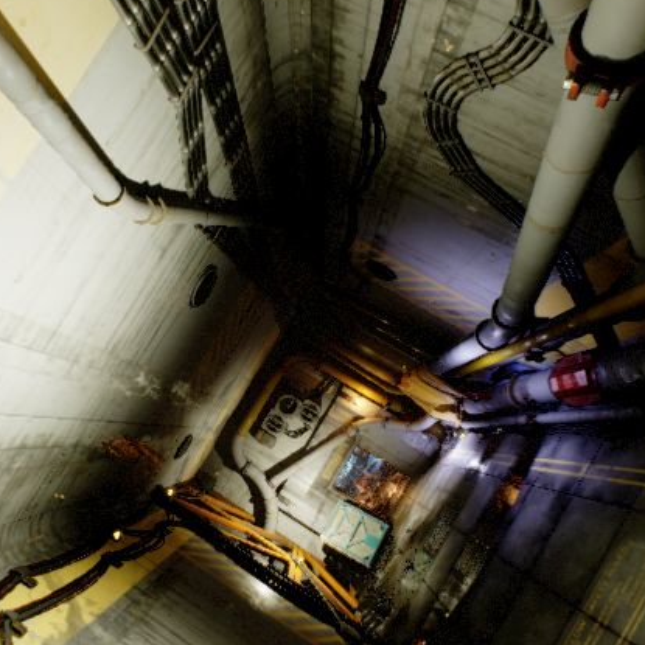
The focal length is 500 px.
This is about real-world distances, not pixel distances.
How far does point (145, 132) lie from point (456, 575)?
10.2 m

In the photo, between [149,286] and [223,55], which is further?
[149,286]

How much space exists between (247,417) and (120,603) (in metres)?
11.3

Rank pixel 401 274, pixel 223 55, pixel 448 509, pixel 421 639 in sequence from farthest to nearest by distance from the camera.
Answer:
pixel 448 509 → pixel 401 274 → pixel 421 639 → pixel 223 55

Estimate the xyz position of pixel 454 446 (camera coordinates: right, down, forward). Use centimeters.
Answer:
(421, 415, 1650)

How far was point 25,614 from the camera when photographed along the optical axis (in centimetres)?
532

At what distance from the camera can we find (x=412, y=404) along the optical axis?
60.7 ft

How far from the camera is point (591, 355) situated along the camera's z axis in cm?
890

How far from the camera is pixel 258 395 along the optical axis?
18.4 metres

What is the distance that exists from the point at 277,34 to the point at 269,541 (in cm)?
1428

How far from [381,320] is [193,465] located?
8239 millimetres

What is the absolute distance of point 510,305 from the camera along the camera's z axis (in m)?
7.81

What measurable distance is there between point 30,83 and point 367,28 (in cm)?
430

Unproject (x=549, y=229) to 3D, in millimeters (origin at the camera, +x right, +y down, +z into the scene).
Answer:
(2348, -935, 5733)

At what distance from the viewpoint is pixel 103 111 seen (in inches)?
175

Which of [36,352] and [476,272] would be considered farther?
[476,272]

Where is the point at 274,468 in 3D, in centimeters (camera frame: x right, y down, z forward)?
(-189, 565, 1843)

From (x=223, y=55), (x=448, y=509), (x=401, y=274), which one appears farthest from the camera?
(x=448, y=509)

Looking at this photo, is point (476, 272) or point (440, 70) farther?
point (476, 272)

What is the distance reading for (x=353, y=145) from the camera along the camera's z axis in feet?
28.3

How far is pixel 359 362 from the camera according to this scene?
61.1 feet

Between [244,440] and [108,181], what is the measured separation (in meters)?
15.4

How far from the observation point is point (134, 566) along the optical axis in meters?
8.34
